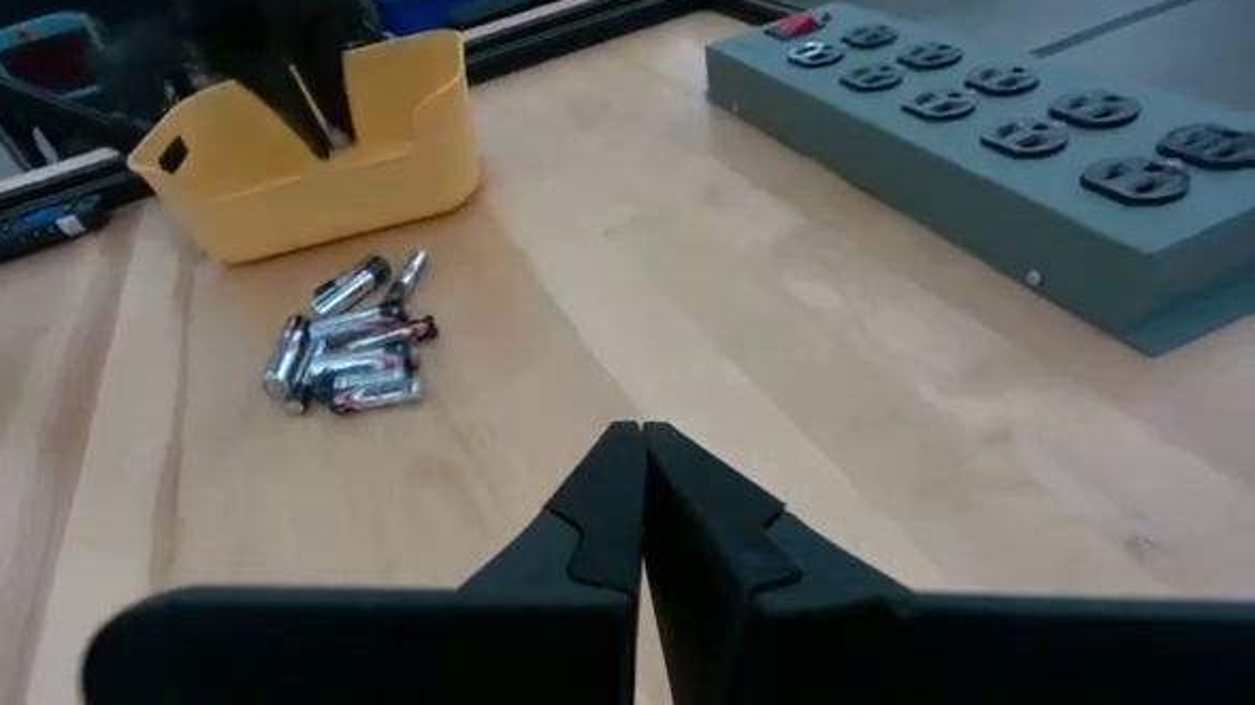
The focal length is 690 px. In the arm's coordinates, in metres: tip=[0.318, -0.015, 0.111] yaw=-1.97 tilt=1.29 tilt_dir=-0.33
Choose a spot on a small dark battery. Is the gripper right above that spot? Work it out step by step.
Small dark battery: at (418, 331)
Where the gripper would land: below the picture
Gap right in the picture ~ -0.119 m
Gap up in the picture ~ 0.196 m
Picture right, in the arm's axes = (cos(yaw), sin(yaw)) = (cos(-1.97), sin(-1.97)) = (-0.389, -0.921)
Picture up, in the arm's axes = (-sin(yaw), cos(yaw)) = (0.921, -0.389)
Move = gap right * picture right + gap up * picture up = -0.119 * (-0.389, -0.921) + 0.196 * (0.921, -0.389) = (0.227, 0.033) m
New position = tip + move = (0.318, -0.015) + (0.227, 0.033) = (0.545, 0.018) m
Distance to move = sqrt(0.227**2 + 0.033**2) = 0.229 m
Lined up (within 0.02 m)? 0.229 >= 0.02, so no
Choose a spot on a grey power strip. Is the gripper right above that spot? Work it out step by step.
Grey power strip: at (940, 118)
Where the gripper would land: below the picture
Gap right in the picture ~ 0.151 m
Gap up in the picture ~ 0.255 m
Picture right, in the arm's axes = (cos(yaw), sin(yaw)) = (cos(-1.97), sin(-1.97)) = (-0.389, -0.921)
Picture up, in the arm's axes = (-sin(yaw), cos(yaw)) = (0.921, -0.389)
Move = gap right * picture right + gap up * picture up = 0.151 * (-0.389, -0.921) + 0.255 * (0.921, -0.389) = (0.176, -0.238) m
New position = tip + move = (0.318, -0.015) + (0.176, -0.238) = (0.494, -0.253) m
Distance to move = sqrt(0.176**2 + (-0.238)**2) = 0.296 m
Lined up (within 0.02 m)? 0.296 >= 0.02, so no
